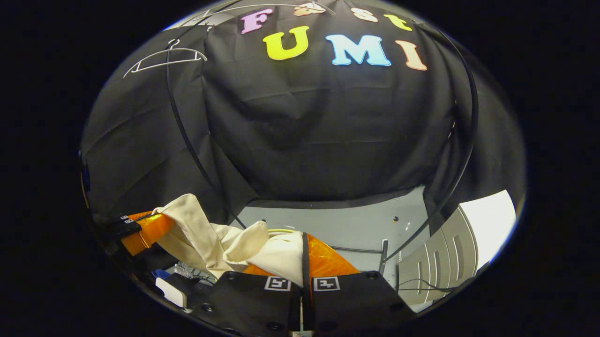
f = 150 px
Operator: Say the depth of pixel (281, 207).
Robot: 113.5 centimetres
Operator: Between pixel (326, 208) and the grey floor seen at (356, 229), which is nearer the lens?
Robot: the grey floor seen at (356, 229)
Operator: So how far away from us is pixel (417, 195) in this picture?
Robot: 102.8 centimetres
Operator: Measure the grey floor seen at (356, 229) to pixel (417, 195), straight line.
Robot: 69.0 centimetres
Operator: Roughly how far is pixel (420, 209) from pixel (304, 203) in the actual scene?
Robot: 97.7 centimetres
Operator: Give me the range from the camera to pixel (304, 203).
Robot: 112.7 centimetres
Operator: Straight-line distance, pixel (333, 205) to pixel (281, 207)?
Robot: 39.5 centimetres
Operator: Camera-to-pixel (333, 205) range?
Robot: 109.7 centimetres
